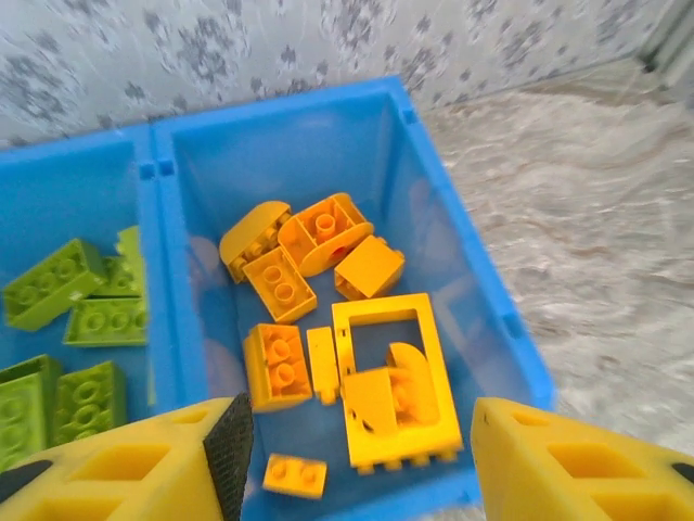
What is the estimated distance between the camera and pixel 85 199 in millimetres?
261

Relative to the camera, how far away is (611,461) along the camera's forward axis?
67 millimetres

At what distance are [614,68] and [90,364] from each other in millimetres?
558

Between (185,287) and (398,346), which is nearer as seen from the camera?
(185,287)

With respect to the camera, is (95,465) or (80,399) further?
(80,399)

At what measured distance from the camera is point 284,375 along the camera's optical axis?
0.866 feet

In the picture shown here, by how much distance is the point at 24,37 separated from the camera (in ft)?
0.827

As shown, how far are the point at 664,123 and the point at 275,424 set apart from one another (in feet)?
1.475

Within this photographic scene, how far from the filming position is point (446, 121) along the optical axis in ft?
1.332

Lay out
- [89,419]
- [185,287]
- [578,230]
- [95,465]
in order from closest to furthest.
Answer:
[95,465]
[185,287]
[89,419]
[578,230]

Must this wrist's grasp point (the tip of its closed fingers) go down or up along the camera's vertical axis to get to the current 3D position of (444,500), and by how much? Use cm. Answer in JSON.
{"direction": "down", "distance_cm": 8.2}

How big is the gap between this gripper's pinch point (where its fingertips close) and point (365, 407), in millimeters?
144

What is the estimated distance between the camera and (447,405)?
24.7 cm

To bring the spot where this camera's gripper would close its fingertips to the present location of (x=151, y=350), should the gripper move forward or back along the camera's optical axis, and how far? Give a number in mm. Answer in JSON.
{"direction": "forward", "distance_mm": 90}

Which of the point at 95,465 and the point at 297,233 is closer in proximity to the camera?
the point at 95,465

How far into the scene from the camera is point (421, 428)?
241 millimetres

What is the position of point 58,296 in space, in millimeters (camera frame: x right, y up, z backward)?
(-196, -24, -280)

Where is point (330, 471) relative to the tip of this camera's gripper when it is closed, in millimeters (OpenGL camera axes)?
(-15, -93, -164)

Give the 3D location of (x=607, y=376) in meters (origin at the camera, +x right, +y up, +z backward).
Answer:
(0.178, -0.080, -0.294)

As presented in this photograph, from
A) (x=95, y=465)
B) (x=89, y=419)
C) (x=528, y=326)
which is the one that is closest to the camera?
(x=95, y=465)

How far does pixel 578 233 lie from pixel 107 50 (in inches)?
14.66

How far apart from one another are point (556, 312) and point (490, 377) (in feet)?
0.434

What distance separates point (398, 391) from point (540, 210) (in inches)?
8.38

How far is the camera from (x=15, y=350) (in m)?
0.285

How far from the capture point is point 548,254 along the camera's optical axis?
339 mm

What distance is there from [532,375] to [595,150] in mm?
299

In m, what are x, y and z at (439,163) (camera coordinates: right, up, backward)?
(0.048, 0.054, -0.236)
